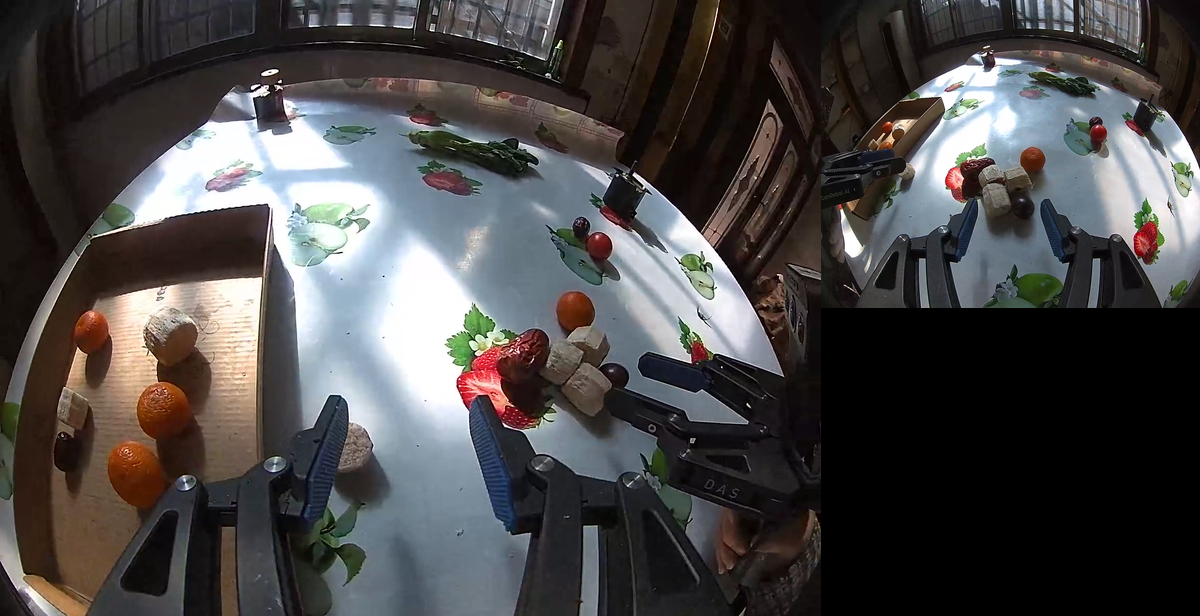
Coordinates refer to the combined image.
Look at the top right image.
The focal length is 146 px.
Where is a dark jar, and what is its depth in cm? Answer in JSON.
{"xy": [988, 58], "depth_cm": 50.9}
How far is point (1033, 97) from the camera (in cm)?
30.2
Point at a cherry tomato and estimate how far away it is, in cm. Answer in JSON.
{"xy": [1098, 133], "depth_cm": 19.0}
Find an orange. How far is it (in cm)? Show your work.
Pixel: (1032, 159)
Edges: (1023, 150), (1042, 169)
Size in the image = sqrt((1042 - 1023)**2 + (169 - 150)**2) = 27 px
True size ~ 3.2 cm
Depth = focal length * true size / size in the image = 146 * 3.2 / 27 = 17.3 cm
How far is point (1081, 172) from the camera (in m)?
0.18
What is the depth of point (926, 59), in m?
1.32
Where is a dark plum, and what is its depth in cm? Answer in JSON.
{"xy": [1022, 204], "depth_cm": 13.6}
